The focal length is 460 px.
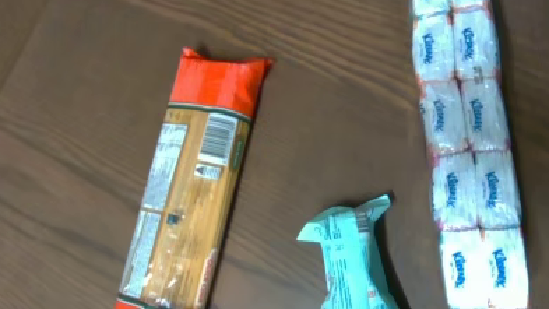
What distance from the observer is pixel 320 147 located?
1.353 ft

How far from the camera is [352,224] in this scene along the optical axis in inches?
13.51

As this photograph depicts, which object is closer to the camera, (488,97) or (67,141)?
(488,97)

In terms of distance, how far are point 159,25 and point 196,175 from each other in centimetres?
19.0

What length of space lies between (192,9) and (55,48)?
174mm

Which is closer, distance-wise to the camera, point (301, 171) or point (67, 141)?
point (301, 171)

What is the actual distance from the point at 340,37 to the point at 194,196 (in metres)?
0.200

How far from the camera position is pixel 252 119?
44.2 centimetres

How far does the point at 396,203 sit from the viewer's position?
14.85 inches

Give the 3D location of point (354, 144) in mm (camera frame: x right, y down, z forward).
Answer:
(72, -8, 402)

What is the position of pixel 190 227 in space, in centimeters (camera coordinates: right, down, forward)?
(-7.2, 6.4, 40.2)

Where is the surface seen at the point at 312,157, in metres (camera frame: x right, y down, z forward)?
(0.035, 0.003, 0.413)

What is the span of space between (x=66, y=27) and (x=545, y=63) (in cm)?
50.4

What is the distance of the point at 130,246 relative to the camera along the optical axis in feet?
1.380

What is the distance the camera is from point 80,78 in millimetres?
526

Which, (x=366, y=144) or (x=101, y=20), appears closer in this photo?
(x=366, y=144)

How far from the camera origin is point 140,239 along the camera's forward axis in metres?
0.413

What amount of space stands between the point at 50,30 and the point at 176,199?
11.43 inches

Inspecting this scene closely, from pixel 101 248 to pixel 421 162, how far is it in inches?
12.68

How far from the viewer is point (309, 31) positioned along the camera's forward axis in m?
0.446

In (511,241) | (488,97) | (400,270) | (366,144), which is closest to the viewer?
(511,241)

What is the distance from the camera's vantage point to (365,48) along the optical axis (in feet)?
1.384

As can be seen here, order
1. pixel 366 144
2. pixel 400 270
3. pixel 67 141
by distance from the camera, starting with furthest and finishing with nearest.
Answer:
pixel 67 141, pixel 366 144, pixel 400 270
